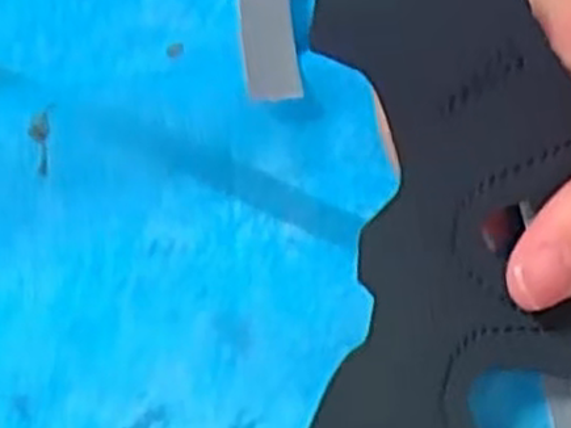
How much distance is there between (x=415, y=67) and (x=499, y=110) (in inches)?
0.78

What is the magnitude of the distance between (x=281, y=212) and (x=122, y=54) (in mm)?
63

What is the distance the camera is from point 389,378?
19.2 centimetres

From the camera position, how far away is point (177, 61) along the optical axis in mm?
255

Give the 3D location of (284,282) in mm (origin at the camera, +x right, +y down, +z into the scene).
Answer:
(0, 16, 225)

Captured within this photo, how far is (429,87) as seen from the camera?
19.4cm

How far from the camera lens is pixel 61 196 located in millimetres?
234

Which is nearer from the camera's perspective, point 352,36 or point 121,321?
point 352,36

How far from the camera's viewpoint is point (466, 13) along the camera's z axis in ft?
0.616

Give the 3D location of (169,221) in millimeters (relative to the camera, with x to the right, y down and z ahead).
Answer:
(-27, 2, 235)

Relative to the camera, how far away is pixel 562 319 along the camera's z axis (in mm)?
201

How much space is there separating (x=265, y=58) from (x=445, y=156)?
0.216ft

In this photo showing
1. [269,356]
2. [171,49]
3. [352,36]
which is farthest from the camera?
[171,49]

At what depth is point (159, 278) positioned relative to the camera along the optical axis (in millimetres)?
228

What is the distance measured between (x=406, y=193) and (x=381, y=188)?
0.036m

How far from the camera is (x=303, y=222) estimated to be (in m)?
0.234

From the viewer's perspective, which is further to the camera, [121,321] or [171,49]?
[171,49]

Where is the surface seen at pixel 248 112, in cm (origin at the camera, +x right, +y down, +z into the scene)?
(-0.9, -2.5, 24.1)

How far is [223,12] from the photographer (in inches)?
10.44

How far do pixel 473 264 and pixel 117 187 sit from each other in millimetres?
88

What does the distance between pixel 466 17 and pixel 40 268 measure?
11.2 cm

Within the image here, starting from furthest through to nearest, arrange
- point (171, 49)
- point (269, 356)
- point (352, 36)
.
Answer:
point (171, 49)
point (269, 356)
point (352, 36)
